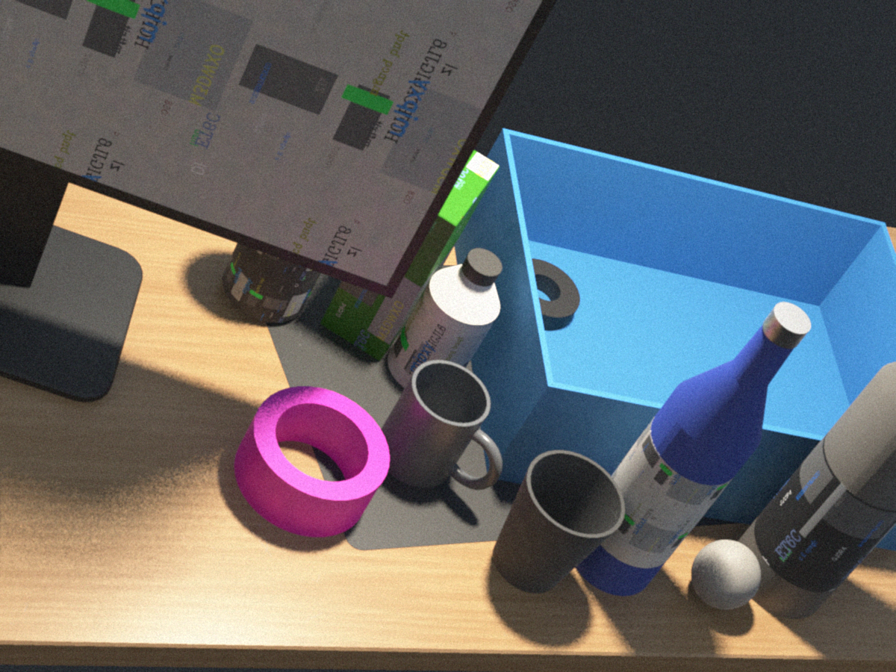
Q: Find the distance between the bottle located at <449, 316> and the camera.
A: 160 centimeters.
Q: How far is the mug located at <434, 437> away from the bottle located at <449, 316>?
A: 11 centimeters.
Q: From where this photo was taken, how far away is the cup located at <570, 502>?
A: 157 centimeters.
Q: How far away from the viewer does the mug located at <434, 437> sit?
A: 155 centimeters.
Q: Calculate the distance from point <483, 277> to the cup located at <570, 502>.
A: 19 centimeters.
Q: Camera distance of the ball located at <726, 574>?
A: 159 centimeters.
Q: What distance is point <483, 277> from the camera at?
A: 159 centimeters.
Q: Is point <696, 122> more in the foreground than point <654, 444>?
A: No.
